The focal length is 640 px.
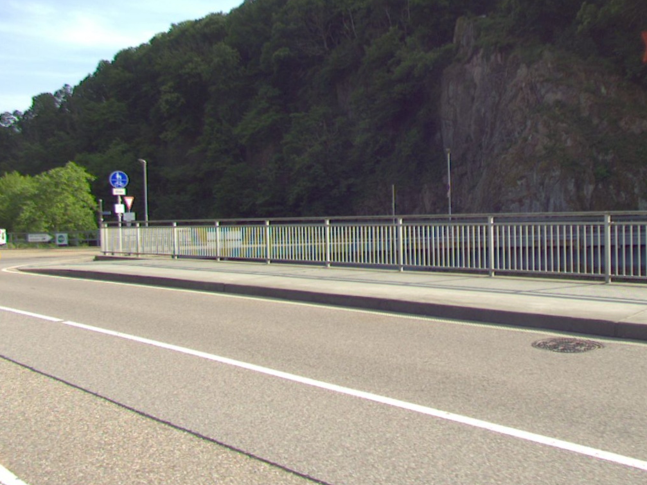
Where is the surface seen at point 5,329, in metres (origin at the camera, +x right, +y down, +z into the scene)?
(-4.54, 1.21, 10.08)

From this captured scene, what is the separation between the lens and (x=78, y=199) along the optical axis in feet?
190

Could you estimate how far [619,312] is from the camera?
25.5ft

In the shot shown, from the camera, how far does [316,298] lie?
37.5ft

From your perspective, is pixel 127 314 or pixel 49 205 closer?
pixel 127 314

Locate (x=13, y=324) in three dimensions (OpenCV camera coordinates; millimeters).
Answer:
(-4675, 1195, 10650)

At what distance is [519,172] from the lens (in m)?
64.3

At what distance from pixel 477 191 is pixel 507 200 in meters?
11.1

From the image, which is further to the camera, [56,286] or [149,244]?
[149,244]

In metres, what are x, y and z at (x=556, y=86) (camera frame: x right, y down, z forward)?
(26.03, -16.95, 68.26)

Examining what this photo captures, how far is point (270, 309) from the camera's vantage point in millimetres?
10843

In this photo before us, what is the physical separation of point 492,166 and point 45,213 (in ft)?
153

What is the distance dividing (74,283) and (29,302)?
3.92 metres

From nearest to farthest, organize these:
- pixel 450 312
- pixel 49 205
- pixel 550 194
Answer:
pixel 450 312 → pixel 49 205 → pixel 550 194

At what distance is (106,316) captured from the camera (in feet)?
35.9

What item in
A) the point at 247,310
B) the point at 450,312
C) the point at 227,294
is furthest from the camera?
the point at 227,294

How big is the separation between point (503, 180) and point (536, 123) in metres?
7.18

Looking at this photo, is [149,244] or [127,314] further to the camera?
[149,244]

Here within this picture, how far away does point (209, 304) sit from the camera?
1198cm

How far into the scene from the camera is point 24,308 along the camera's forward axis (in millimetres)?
12581

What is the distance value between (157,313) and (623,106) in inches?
2572

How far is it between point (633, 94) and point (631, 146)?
728cm

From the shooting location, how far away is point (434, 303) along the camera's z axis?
941cm
